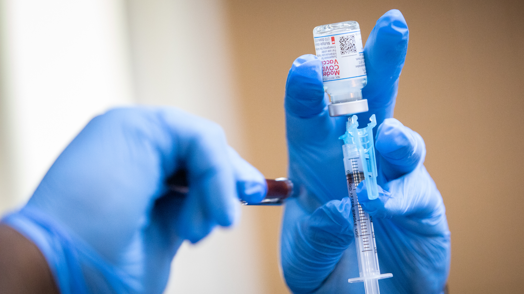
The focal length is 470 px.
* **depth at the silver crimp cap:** 24.3 cm.
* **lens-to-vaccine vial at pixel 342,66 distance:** 24.3 cm.
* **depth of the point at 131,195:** 18.3 cm.
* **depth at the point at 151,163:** 18.9 cm.
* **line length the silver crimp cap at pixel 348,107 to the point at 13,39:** 20.0 cm.
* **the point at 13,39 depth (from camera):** 28.0 cm.
